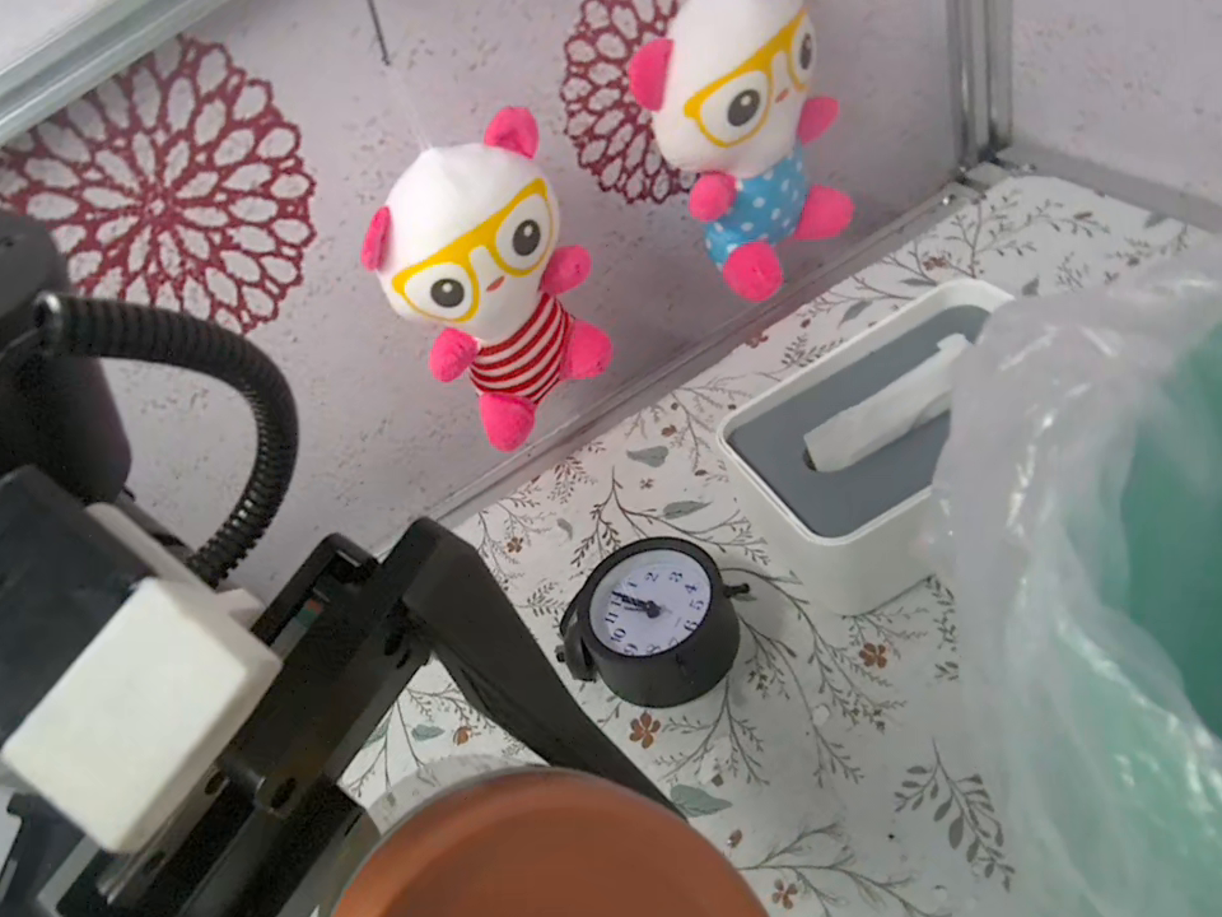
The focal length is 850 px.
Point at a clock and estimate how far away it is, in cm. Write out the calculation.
Position in the image: (651, 624)
Edge pixels: (582, 587), (736, 656)
Span in the image = sqrt((736 - 582)^2 + (656 - 587)^2) = 169 px
Real span ≈ 9.5 cm
Depth = focal length * real span / span in the image = 850 * 9.5 / 169 = 47.8 cm
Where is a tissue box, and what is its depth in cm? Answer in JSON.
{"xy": [838, 524], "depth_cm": 44.6}
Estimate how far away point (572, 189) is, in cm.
65.0
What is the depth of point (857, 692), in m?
0.442
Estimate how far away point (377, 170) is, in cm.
60.2
